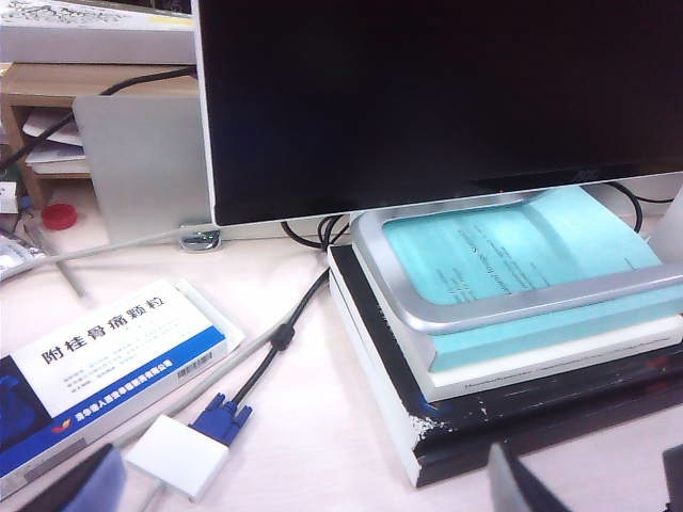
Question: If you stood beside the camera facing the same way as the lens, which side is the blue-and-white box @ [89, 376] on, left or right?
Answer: left

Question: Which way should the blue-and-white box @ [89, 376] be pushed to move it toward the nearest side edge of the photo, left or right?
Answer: left

